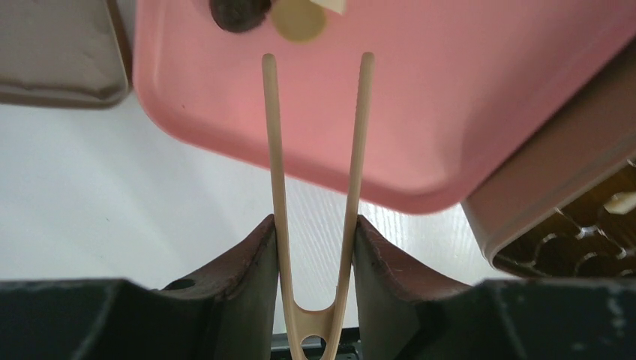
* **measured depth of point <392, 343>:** 2.6 in
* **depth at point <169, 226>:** 10.7 in
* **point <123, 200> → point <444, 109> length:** 9.6 in
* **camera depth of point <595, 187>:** 7.5 in
